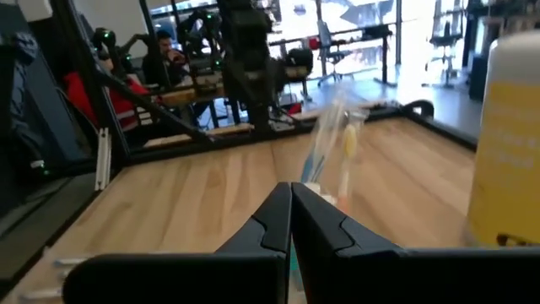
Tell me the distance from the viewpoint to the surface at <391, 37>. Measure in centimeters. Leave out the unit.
413.6

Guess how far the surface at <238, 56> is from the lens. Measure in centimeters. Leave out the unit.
39.8

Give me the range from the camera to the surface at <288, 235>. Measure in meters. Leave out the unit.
0.066

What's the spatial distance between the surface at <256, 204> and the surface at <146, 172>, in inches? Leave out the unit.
12.8

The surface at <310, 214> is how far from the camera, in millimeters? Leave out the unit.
77

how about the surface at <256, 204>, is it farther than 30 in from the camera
No

